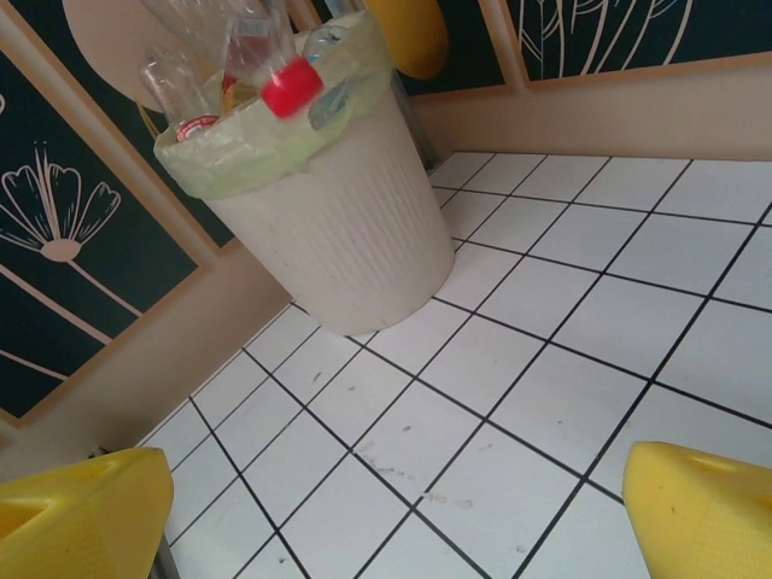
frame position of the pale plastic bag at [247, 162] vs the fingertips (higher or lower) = Higher
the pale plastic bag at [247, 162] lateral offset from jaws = Left by 12.7 cm
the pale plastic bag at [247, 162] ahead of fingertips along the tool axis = 36.5 cm
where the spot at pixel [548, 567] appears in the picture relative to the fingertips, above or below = Below
